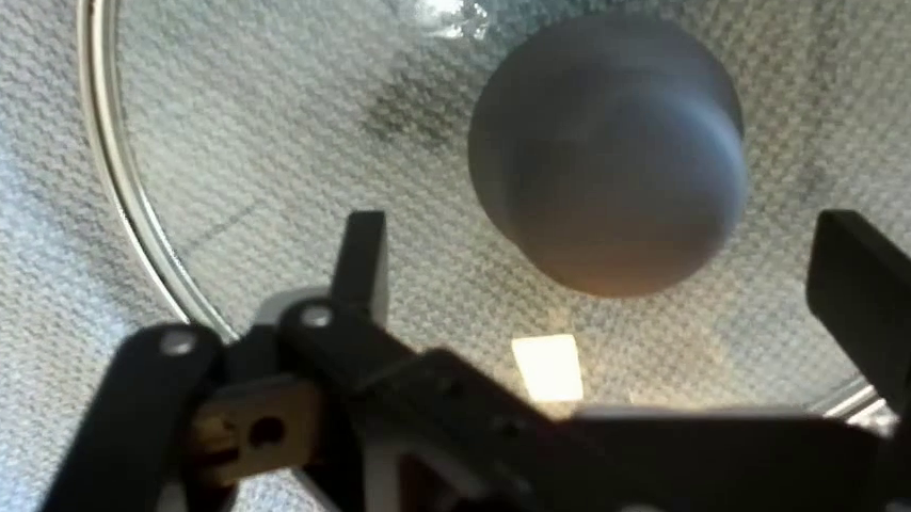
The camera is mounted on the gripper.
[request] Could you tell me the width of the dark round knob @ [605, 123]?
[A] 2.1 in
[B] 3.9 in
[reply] [A]
